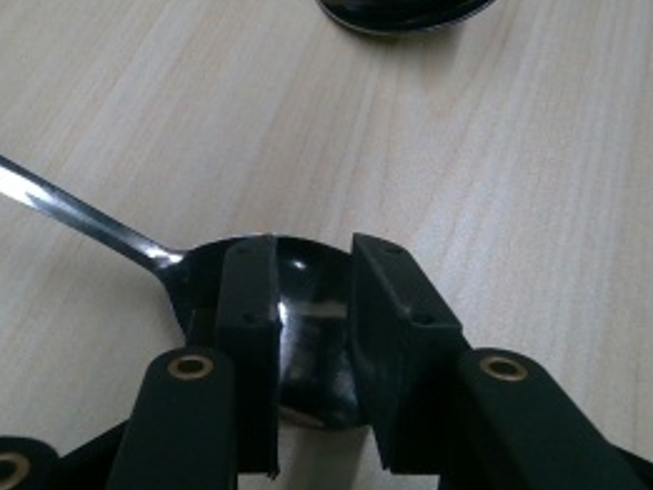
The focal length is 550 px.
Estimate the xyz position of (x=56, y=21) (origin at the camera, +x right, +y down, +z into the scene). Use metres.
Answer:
(-0.073, -0.061, 0.139)

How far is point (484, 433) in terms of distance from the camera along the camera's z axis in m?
0.060

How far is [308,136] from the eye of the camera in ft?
0.441

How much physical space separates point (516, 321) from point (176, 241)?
0.077 metres

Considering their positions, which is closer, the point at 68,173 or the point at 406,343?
the point at 406,343

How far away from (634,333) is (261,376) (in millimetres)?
92

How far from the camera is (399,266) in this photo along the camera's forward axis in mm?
87

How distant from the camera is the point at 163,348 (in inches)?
4.19

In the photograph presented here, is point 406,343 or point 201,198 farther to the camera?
point 201,198

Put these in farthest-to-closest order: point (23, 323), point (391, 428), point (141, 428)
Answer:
point (23, 323), point (391, 428), point (141, 428)

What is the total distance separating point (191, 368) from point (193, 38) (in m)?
0.106

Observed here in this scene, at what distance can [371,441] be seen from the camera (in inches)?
4.23

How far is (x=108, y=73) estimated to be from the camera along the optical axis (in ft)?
0.442

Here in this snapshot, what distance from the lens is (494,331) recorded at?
121 mm

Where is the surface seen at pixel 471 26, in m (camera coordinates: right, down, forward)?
(0.039, -0.060, 0.154)

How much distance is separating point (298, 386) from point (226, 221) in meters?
0.048

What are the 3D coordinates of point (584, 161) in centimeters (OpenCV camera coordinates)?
(6.2, -2.1, 14.0)

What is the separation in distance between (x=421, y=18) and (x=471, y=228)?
0.054m

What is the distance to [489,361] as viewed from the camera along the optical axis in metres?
0.069

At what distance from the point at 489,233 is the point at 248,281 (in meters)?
0.070

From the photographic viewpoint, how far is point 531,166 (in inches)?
5.44

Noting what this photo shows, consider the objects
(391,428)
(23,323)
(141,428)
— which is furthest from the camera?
(23,323)
